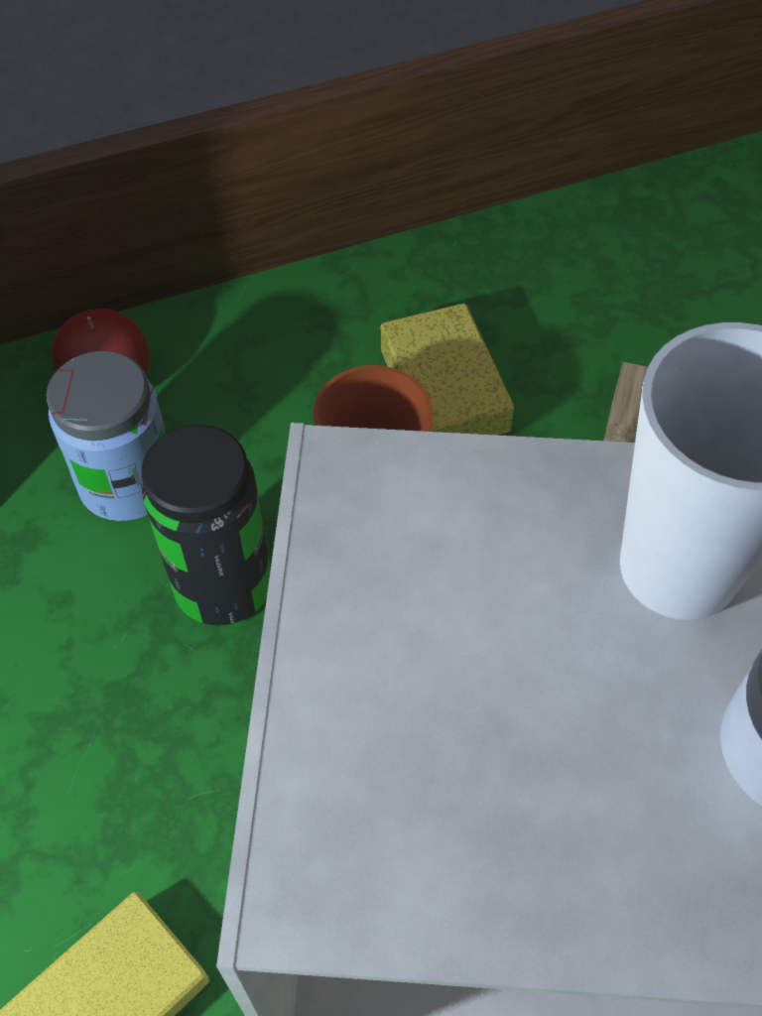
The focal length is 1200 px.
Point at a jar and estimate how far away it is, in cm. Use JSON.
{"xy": [105, 430], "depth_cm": 75.6}
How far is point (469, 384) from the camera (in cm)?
86.3
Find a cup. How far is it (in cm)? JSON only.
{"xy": [686, 503], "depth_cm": 41.5}
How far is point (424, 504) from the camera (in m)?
0.53
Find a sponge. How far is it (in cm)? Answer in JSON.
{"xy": [450, 370], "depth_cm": 87.0}
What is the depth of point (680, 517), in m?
0.42
